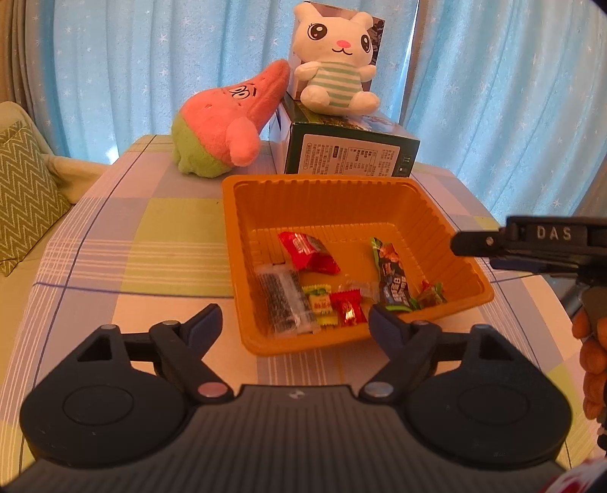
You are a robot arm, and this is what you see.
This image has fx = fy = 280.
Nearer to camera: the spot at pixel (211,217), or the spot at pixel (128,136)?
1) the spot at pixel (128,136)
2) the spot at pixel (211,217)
2)
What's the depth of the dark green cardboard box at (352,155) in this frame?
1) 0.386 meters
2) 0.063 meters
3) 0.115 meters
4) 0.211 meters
1)
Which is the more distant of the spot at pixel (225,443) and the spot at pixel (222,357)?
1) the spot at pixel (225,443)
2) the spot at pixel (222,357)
2)
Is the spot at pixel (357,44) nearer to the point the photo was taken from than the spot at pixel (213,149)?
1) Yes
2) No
1)
